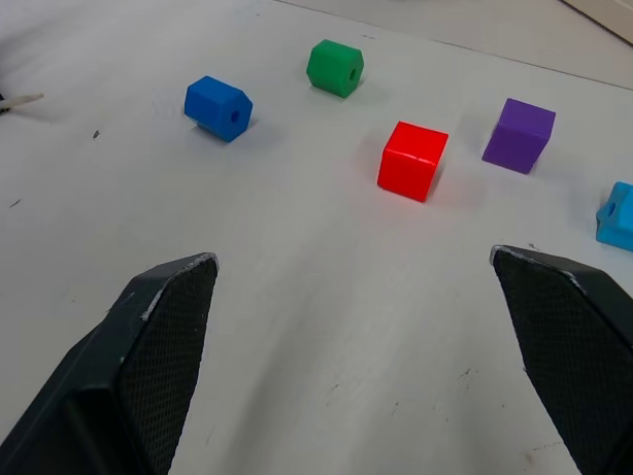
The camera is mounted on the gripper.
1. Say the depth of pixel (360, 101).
0.285 m from the camera.
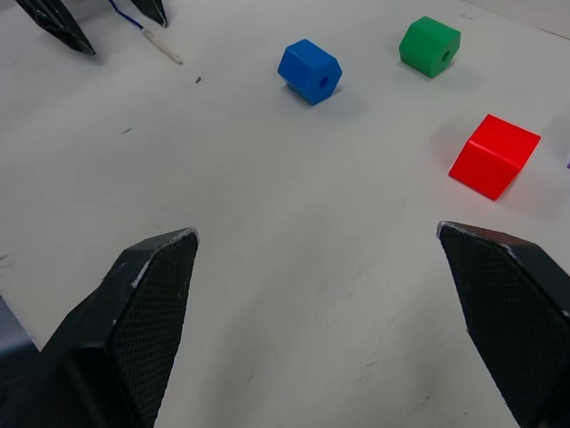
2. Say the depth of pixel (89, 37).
0.277 m from the camera.
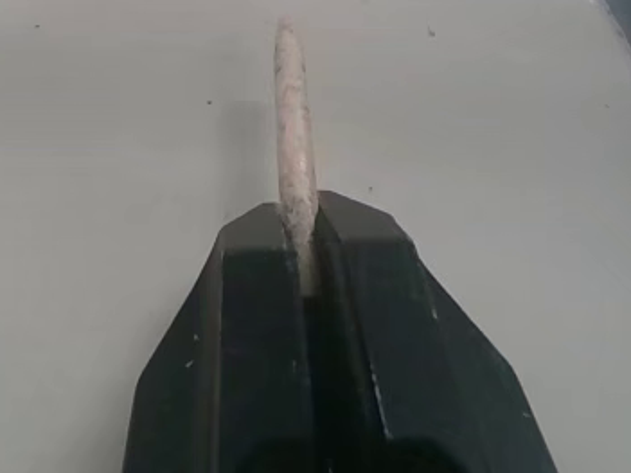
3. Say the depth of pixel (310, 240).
0.092 m from the camera.
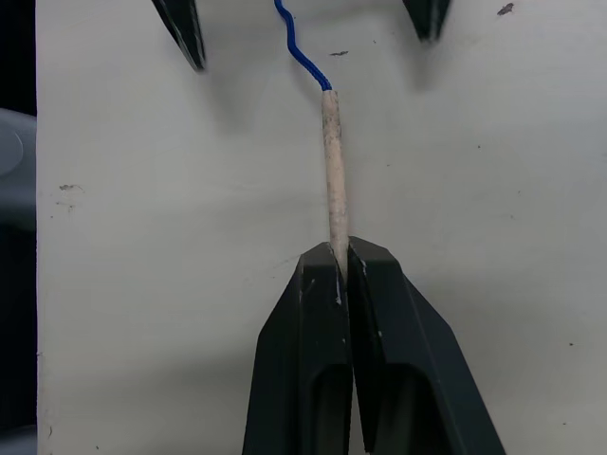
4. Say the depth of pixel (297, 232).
0.104 m from the camera.
